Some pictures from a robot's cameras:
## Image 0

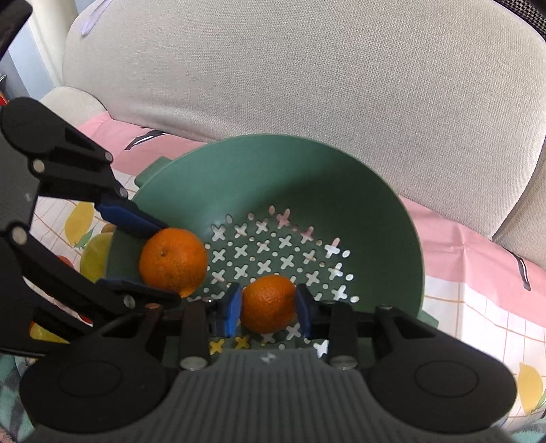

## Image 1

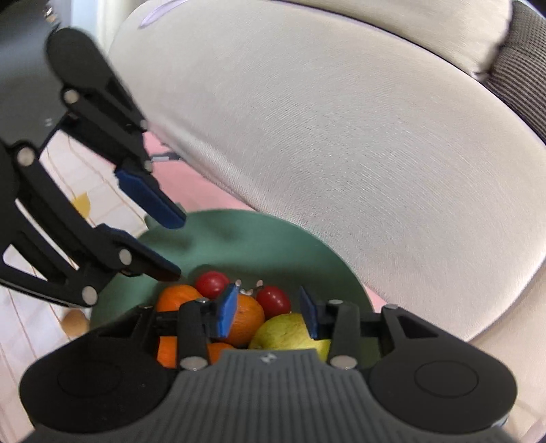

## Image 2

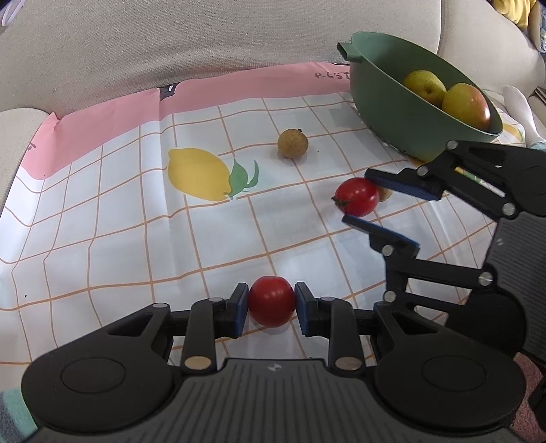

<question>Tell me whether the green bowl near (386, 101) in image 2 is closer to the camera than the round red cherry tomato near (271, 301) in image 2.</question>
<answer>Nope.</answer>
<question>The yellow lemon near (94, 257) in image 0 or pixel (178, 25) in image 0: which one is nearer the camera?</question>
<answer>In the depth comparison of the yellow lemon near (94, 257) in image 0 and pixel (178, 25) in image 0, the closer one is the yellow lemon near (94, 257) in image 0.</answer>
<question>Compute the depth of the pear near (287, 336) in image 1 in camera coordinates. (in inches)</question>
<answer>In camera coordinates, the pear near (287, 336) in image 1 has a depth of 6.8 inches.</answer>
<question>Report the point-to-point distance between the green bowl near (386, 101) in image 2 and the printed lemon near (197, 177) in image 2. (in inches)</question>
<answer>The straight-line distance between the green bowl near (386, 101) in image 2 and the printed lemon near (197, 177) in image 2 is 6.9 inches.</answer>
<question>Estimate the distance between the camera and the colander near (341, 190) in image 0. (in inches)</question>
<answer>The distance between the lens and the colander near (341, 190) in image 0 is 7.8 inches.</answer>
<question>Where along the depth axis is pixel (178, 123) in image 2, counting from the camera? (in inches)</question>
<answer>The estimated depth of pixel (178, 123) in image 2 from the camera is 9.0 inches.</answer>
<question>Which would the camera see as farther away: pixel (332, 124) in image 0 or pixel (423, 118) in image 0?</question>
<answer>Of pixel (332, 124) in image 0 and pixel (423, 118) in image 0, the one sitting further away is pixel (332, 124) in image 0.</answer>
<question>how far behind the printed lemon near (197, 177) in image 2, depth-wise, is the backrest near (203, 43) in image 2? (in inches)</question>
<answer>The range offset of the backrest near (203, 43) in image 2 beyond the printed lemon near (197, 177) in image 2 is 3.1 inches.</answer>
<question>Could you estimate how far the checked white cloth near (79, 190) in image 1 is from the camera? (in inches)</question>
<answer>Seen from the camera, the checked white cloth near (79, 190) in image 1 lies at a depth of 11.2 inches.</answer>
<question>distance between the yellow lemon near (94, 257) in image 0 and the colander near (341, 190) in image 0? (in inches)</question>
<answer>A string stretched from the yellow lemon near (94, 257) in image 0 to the colander near (341, 190) in image 0 would measure 8.2 inches.</answer>
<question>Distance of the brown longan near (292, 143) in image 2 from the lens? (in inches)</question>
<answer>The distance from the camera to the brown longan near (292, 143) in image 2 comes out to 8.1 inches.</answer>
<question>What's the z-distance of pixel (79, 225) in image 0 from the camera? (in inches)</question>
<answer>Looking through the camera, pixel (79, 225) in image 0 is about 10.0 inches away.</answer>
